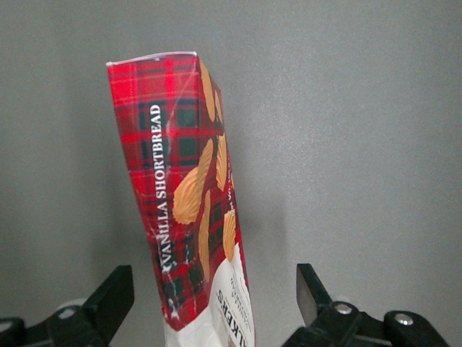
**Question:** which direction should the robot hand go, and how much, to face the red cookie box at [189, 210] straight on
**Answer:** 0.007 m to the left; 0.044 m up

